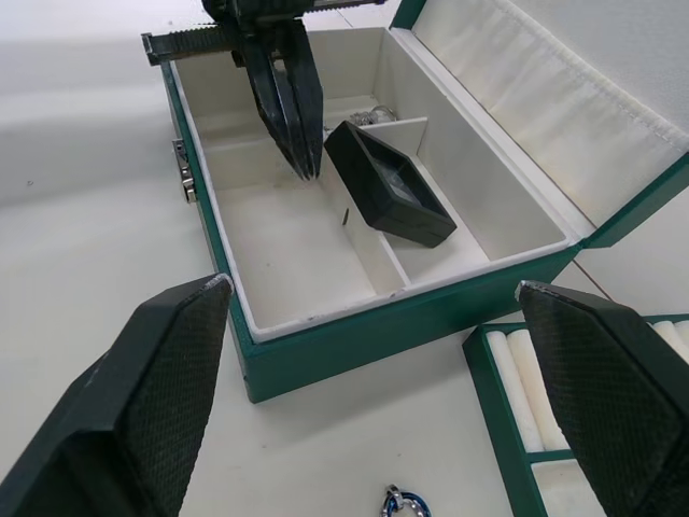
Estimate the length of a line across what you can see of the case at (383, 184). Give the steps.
Actual size ~ 8.9 cm
Endpoints: (341, 124), (427, 247)
Size in the image = sqrt((427 - 341)**2 + (247 - 124)**2) = 150 px
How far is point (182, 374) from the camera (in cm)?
7.2
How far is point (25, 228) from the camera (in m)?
0.244
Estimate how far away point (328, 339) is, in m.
0.175
